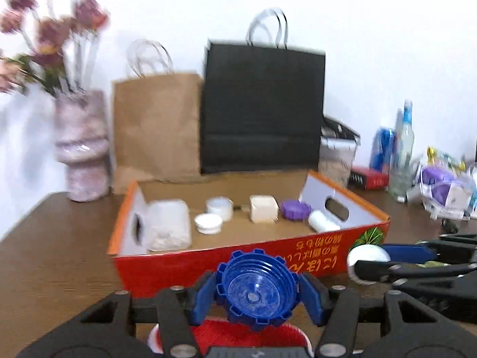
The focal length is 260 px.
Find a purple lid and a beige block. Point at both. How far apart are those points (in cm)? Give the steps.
Purple lid: pixel (295, 209), depth ≈ 43.3 cm
Beige block: pixel (263, 209), depth ≈ 41.6 cm
Gap in the image plane ≈ 5.6 cm
Depth gap = 43.3 - 41.6 = 1.7 cm
Distance = sqrt(gap in the image plane^2 + depth gap^2) = sqrt(5.6^2 + 1.7^2) = 5.9 cm
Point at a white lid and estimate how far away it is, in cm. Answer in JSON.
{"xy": [368, 256], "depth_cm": 21.5}
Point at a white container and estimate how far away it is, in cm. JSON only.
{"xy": [168, 224], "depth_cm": 33.6}
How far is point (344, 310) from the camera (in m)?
0.09
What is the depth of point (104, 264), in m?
0.29
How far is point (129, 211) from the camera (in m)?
0.29
